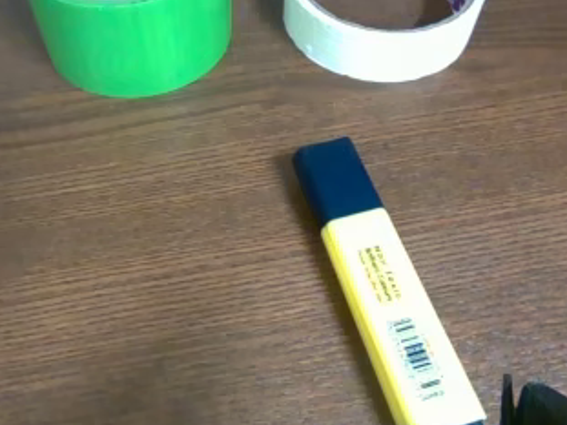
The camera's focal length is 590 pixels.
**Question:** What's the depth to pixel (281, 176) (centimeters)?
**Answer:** Approximately 23.9 cm.

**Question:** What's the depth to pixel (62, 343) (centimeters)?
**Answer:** Approximately 19.7 cm.

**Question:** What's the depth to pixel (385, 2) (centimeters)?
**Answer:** Approximately 29.9 cm.

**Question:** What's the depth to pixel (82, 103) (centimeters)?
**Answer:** Approximately 25.4 cm.

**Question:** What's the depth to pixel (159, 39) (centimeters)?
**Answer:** Approximately 23.4 cm.

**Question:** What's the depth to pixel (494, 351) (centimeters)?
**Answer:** Approximately 20.7 cm.

